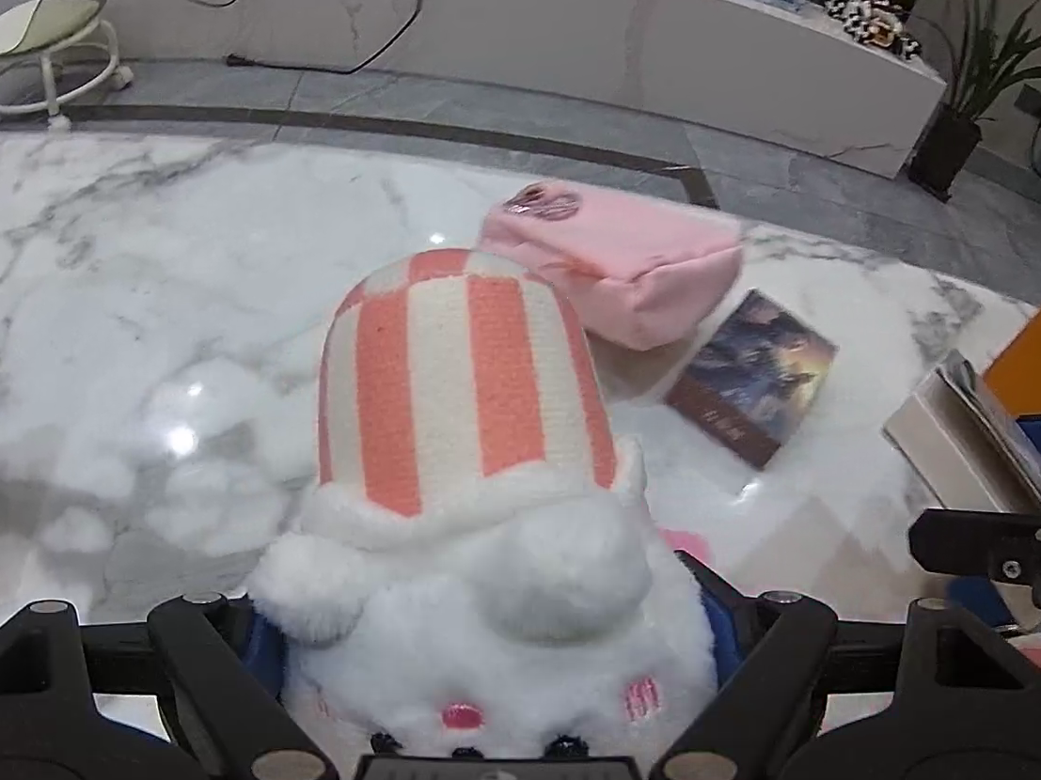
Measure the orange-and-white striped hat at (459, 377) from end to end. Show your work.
Actual span ≈ 4.6 cm
Edges: (320, 398), (591, 358)
Span in the image = √((591 − 320)² + (398 − 358)²) = 274 px
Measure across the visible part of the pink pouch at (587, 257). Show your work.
Actual span ≈ 11.9 cm
Edges: (481, 227), (722, 296)
Span in the image = √((722 − 481)² + (296 − 227)²) = 251 px
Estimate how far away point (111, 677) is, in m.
0.09
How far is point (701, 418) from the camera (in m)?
0.31
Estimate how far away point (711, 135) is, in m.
1.39
